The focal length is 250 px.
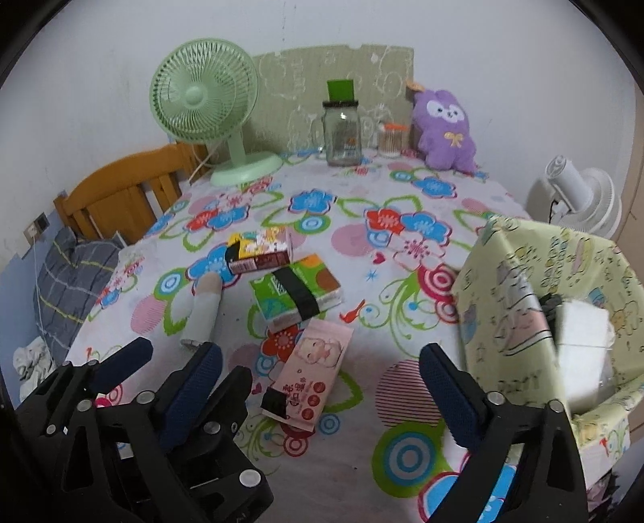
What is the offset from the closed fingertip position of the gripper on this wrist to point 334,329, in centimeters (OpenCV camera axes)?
(1.1, 0.9, 7.6)

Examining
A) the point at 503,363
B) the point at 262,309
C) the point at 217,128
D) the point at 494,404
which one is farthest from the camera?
the point at 217,128

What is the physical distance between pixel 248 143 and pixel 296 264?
1.687ft

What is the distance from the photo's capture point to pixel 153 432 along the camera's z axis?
0.051 metres

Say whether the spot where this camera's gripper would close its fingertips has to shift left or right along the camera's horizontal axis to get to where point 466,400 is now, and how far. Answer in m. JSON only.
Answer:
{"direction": "right", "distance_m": 0.050}

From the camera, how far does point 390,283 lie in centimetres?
24.2

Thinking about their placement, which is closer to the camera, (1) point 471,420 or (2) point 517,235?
(1) point 471,420

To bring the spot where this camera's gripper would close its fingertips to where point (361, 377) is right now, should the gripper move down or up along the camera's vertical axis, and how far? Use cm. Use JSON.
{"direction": "down", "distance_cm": 4.1}

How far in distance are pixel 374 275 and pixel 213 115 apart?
38.0 cm

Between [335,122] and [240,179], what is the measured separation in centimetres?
22.5

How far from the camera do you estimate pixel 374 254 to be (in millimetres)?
275

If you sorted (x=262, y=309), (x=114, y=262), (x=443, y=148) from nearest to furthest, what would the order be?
(x=262, y=309)
(x=443, y=148)
(x=114, y=262)

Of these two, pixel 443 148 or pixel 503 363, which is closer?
pixel 503 363

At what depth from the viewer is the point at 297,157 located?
55.7cm

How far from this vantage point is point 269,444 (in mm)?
145

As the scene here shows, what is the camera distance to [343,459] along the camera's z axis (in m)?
0.133

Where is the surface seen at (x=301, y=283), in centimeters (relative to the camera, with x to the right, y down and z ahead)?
(-1.6, 0.6, 22.0)

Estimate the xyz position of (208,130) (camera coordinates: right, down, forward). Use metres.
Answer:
(-0.203, -0.266, 0.362)

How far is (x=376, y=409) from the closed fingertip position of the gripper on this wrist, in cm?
7.8

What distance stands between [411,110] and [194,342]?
64.7cm

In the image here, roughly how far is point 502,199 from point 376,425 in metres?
0.441

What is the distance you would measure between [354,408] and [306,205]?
297 millimetres

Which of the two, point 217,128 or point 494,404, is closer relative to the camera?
point 494,404

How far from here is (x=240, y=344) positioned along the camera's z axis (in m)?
0.209

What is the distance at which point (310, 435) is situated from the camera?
148 millimetres

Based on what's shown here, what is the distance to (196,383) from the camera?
83 millimetres

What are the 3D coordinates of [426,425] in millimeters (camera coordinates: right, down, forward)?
(76, 107, 142)
